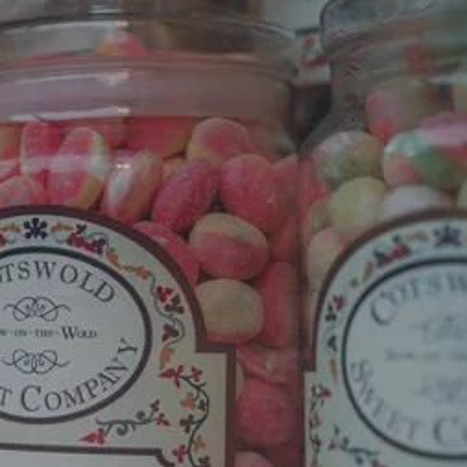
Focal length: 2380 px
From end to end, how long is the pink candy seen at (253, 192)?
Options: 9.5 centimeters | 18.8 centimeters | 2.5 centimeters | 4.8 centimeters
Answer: 2.5 centimeters
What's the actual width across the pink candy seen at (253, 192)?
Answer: 1.6 centimeters.
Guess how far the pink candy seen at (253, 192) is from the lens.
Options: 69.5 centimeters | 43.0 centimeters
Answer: 69.5 centimeters
